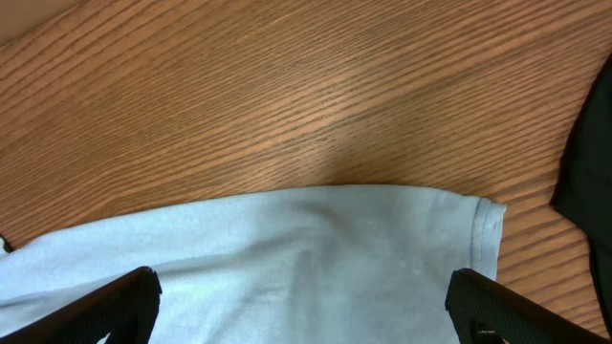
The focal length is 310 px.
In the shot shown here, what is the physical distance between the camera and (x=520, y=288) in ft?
0.688

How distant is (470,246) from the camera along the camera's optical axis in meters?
0.210

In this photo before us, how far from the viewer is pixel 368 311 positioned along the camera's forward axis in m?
0.220

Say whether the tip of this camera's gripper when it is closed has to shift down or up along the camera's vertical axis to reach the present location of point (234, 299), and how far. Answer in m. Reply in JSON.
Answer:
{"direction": "down", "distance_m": 0.062}

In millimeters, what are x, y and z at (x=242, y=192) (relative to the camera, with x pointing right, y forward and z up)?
(-45, 232, -16)

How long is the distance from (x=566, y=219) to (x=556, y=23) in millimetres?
128

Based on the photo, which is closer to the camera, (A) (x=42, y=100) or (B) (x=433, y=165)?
(B) (x=433, y=165)

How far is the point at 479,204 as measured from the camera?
20.7 centimetres

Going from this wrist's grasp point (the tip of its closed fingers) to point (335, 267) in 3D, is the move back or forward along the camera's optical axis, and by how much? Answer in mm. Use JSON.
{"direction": "forward", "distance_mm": 129}

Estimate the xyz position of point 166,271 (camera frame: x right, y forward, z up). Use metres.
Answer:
(-0.105, 0.239, -0.078)

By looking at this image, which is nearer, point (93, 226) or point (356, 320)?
point (356, 320)

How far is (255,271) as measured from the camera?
0.757 feet

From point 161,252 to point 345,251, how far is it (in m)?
0.142

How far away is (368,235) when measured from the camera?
220 millimetres

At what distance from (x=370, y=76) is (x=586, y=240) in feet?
0.589

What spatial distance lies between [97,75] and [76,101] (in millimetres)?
28

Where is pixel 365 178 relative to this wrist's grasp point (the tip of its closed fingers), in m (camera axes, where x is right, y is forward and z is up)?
(0.044, 0.125, 0.030)

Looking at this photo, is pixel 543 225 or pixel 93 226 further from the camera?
pixel 93 226

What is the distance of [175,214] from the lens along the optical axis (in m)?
0.237

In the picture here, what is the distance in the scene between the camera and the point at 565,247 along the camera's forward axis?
20.5 cm

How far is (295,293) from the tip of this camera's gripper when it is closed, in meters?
0.144

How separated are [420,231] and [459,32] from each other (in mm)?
137

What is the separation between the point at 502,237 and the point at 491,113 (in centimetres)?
8.5

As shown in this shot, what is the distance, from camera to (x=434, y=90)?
0.211 meters

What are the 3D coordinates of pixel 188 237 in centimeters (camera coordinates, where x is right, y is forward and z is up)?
(-8.7, 23.7, -5.1)
